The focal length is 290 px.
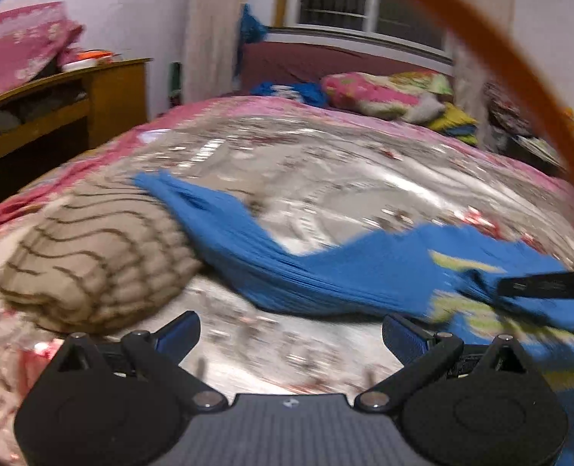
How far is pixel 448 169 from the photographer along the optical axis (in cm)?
57.0

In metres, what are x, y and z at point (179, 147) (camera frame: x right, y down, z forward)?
(-0.216, -0.175, 0.530)

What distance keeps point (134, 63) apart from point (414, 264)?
132.6cm

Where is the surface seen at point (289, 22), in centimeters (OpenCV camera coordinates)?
(1.6, -173.3, 186.7)

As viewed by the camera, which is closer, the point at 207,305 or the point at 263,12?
the point at 207,305

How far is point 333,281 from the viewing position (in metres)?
0.199

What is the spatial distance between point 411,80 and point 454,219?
5.320 feet

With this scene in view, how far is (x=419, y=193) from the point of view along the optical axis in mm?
440

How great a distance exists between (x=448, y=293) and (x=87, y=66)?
130.4 cm

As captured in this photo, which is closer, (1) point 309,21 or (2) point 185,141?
(2) point 185,141

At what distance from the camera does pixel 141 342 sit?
81 mm

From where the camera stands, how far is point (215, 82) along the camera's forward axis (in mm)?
1851

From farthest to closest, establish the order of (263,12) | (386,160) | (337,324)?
(263,12), (386,160), (337,324)

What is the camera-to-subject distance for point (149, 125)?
0.699m

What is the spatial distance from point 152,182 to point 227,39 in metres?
2.023

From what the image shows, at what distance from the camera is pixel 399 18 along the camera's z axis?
1646 mm

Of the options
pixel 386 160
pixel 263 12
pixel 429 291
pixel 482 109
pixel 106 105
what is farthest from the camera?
pixel 263 12

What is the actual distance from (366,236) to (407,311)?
0.280 ft

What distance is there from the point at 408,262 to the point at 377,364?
0.120 metres

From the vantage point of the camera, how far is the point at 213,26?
5.333 feet

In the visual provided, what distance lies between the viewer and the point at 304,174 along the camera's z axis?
42.4 cm

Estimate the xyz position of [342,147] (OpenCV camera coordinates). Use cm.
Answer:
(11.4, -17.9, 56.5)
